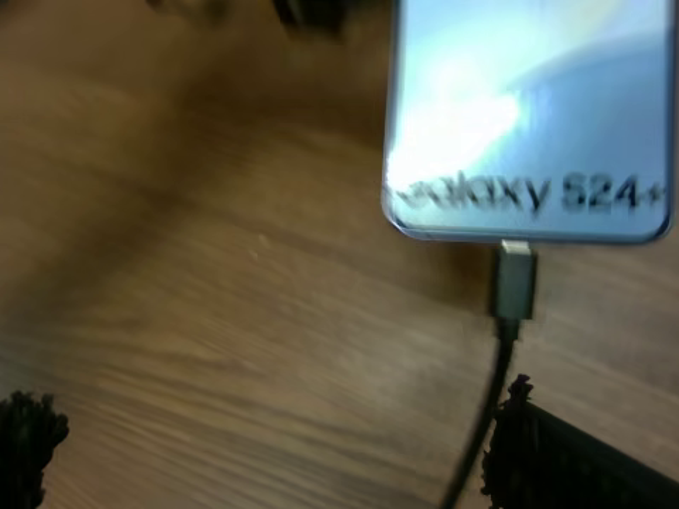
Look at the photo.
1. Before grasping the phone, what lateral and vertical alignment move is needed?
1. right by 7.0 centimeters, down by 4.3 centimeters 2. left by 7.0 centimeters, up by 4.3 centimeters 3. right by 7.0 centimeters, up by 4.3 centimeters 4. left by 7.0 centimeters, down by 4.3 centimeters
3
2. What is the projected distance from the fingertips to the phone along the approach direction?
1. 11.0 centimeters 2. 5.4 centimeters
2
